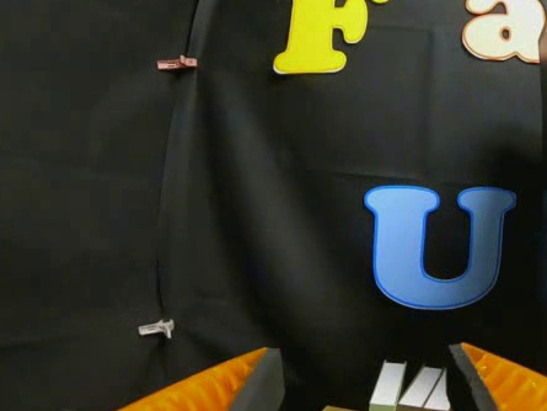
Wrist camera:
The distance between the camera and pixel (328, 323) comes out to 36.0 inches.
Of the two, pixel (239, 30) and pixel (502, 243), the farther is pixel (239, 30).
The camera is separated from pixel (271, 224) by 36.5 inches.
From where the picture was taken, pixel (509, 70) is about 29.7 inches away.
Seen from the camera, pixel (408, 41) lies at a depth of 33.2 inches.
Relative to the camera, pixel (471, 267) sits at a depth of 31.9 inches.
Straight-line distance, pixel (271, 224) to pixel (408, 41): 24.0 inches.
